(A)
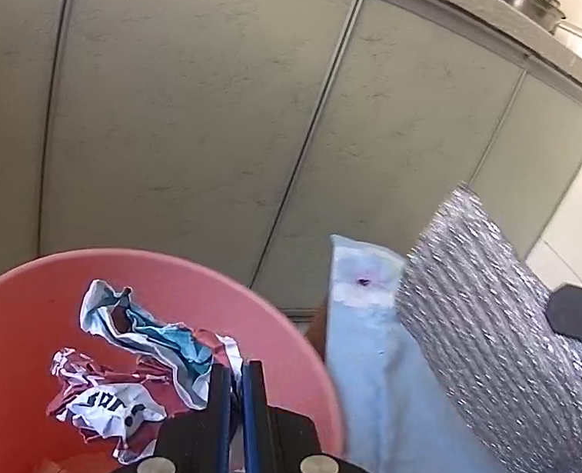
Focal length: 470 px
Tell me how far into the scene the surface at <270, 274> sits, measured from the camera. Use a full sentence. The depth of the surface at <270, 274> is 91.3 centimeters.
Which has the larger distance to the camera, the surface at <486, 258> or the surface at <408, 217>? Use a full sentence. In terms of distance to the camera, between the surface at <486, 258> and the surface at <408, 217> the larger belongs to the surface at <408, 217>.
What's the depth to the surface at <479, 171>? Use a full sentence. The camera is separated from the surface at <479, 171> by 94.1 centimeters.
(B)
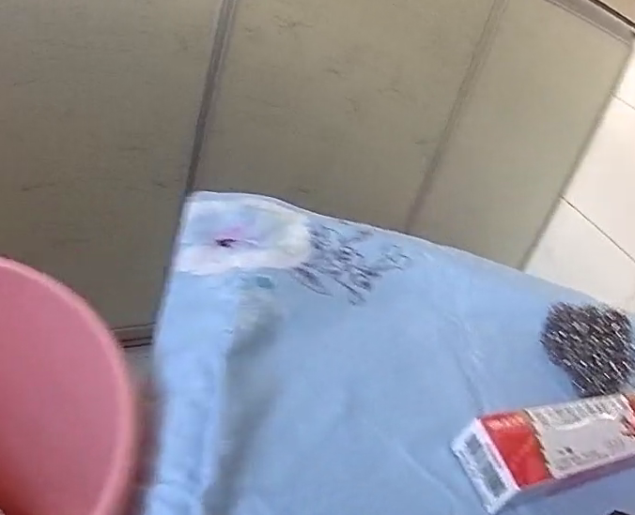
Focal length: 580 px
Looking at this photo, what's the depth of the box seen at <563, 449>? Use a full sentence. The camera is separated from the box seen at <563, 449> by 24.9 centimeters.
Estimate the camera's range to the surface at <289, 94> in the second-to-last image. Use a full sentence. The surface at <289, 94> in the second-to-last image has a depth from the camera of 69.8 centimeters.
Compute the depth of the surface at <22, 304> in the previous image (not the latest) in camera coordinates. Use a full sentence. The camera sees the surface at <22, 304> in the previous image (not the latest) at a depth of 26.3 centimeters.
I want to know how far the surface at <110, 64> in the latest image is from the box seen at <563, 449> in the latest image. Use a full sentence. From the surface at <110, 64> in the latest image to the box seen at <563, 449> in the latest image it is 59.7 centimeters.
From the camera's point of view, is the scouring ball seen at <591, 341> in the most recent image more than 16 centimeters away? Yes
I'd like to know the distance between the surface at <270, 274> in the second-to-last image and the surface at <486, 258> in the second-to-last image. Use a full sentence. A string stretched from the surface at <270, 274> in the second-to-last image to the surface at <486, 258> in the second-to-last image would measure 74.0 centimeters.
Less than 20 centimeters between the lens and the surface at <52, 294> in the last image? No
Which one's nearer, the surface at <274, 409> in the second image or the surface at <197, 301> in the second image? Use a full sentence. Comparing the surface at <274, 409> in the second image with the surface at <197, 301> in the second image, the nearer to the camera is the surface at <274, 409> in the second image.
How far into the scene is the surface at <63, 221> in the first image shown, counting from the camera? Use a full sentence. The camera is separated from the surface at <63, 221> in the first image shown by 68.8 centimeters.
